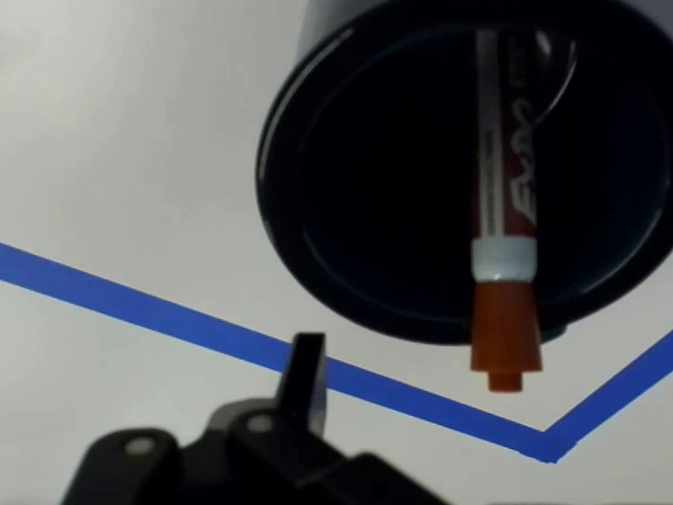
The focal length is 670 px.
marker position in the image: (507, 324)
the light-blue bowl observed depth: not in view
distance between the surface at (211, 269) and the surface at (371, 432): 146 millimetres
